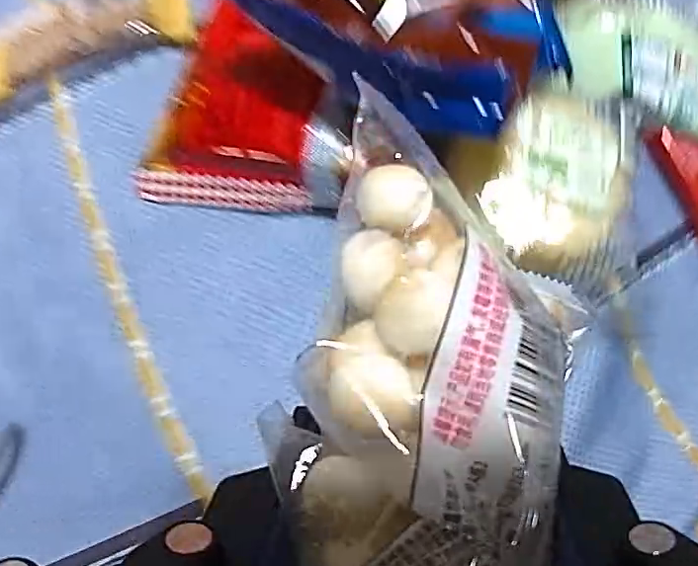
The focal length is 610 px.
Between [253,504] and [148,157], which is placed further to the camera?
[148,157]

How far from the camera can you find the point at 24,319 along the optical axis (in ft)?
0.590

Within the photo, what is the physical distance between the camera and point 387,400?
84 millimetres

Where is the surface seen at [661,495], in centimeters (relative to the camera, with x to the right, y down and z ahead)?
(9.8, 6.9, 16.7)

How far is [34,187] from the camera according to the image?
0.627 ft

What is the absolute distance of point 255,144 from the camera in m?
0.181

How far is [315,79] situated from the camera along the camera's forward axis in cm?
18.1

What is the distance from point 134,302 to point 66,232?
36 millimetres

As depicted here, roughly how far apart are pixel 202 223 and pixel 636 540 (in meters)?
0.156

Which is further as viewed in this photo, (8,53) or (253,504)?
(8,53)

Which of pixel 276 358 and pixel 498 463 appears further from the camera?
pixel 276 358

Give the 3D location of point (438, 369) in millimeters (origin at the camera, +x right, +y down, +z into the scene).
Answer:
(12, 12, 80)

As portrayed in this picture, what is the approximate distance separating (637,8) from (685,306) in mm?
120

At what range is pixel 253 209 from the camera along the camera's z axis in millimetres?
192

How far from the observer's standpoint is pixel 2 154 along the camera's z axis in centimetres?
19.3

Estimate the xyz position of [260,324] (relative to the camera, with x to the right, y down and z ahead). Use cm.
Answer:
(-2.7, 1.3, 18.4)

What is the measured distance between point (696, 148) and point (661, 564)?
0.177 meters

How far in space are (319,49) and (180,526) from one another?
11.3 centimetres

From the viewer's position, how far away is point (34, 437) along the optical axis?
0.171 metres

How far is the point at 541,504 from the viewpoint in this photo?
0.086m
